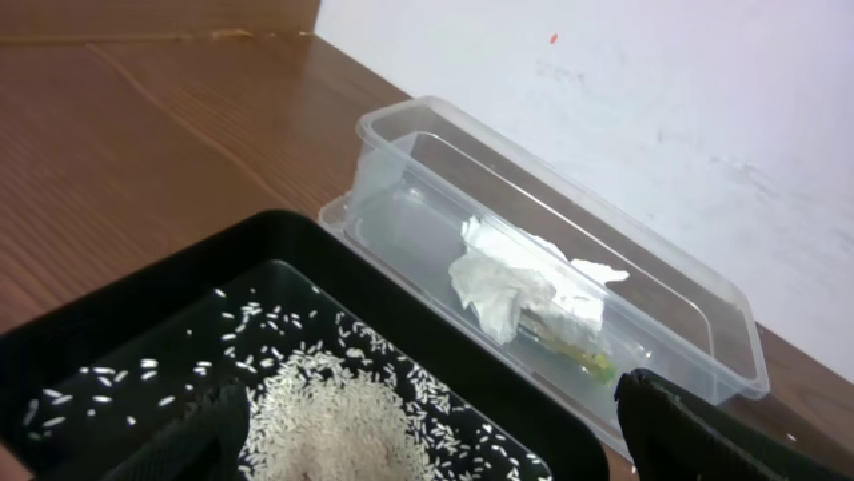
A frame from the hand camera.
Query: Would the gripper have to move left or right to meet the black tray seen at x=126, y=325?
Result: Left.
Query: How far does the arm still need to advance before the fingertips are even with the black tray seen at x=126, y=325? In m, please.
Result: About 0.119 m.
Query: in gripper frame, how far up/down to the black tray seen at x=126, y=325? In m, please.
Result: Down 0.072 m.
